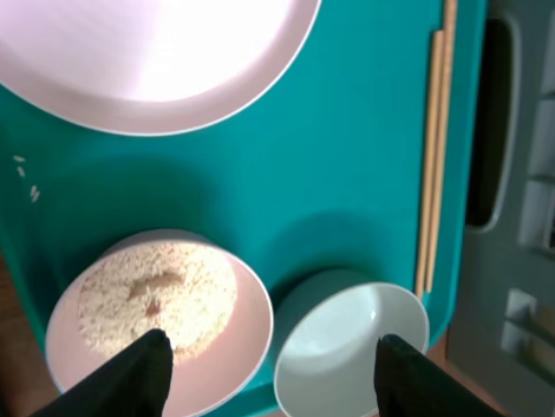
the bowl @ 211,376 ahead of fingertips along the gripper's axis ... 10cm
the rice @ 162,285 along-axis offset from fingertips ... 12cm
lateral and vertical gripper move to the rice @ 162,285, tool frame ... 7cm left, 7cm down
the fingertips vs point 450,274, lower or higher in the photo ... lower
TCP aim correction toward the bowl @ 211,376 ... 4cm left, 13cm down
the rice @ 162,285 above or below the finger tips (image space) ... above
